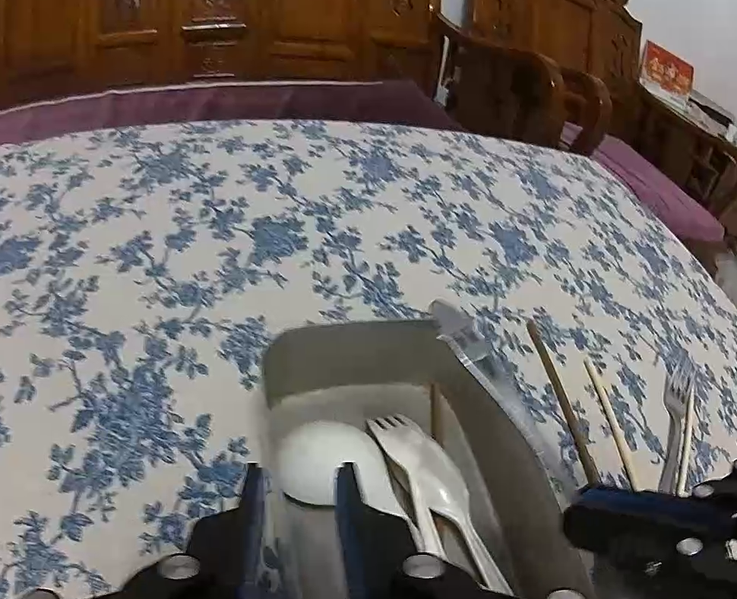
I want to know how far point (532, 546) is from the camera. around 0.200 metres
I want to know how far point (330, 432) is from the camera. around 0.226 metres
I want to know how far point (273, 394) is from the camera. around 0.247 metres
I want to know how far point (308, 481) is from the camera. around 0.210 metres
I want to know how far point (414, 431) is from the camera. around 0.242 metres
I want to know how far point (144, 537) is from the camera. around 0.183 metres
